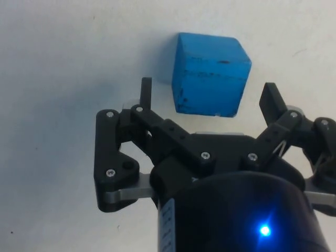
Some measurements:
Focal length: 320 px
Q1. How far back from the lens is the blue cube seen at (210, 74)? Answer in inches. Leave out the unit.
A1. 9.3

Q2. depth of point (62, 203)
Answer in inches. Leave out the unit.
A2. 15.0

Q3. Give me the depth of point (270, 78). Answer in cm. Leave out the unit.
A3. 29.9

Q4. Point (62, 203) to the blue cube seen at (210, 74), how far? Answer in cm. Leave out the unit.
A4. 24.8

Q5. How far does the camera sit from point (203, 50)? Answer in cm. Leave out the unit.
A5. 24.3

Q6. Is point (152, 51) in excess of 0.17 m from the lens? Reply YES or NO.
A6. YES

